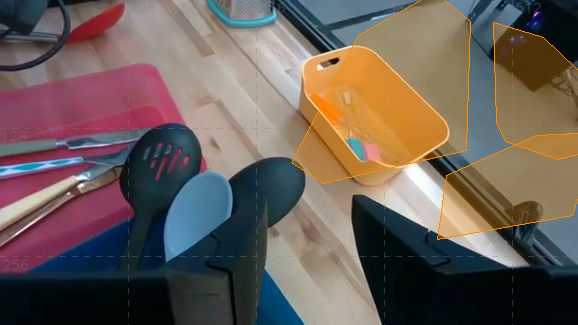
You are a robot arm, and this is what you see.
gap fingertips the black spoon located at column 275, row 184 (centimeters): 19.5
